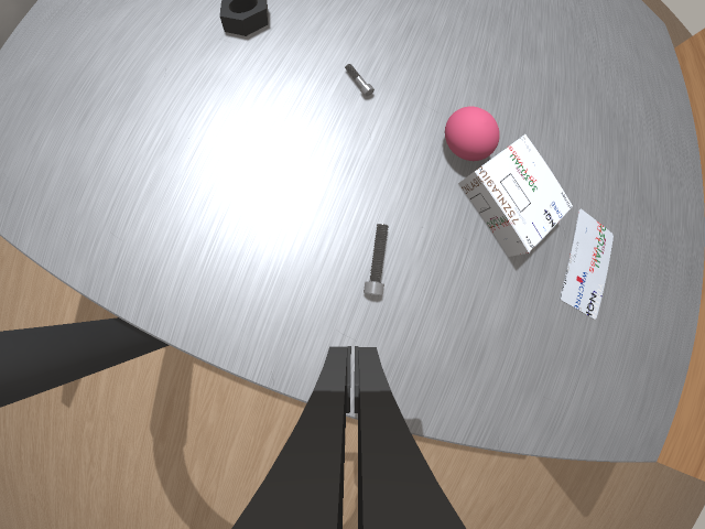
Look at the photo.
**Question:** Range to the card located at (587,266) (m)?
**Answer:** 0.233 m

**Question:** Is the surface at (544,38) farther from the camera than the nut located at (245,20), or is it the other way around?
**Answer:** the surface at (544,38)

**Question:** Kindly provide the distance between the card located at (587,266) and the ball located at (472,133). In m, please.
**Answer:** 0.161 m

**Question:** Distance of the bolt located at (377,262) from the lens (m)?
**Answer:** 0.203 m

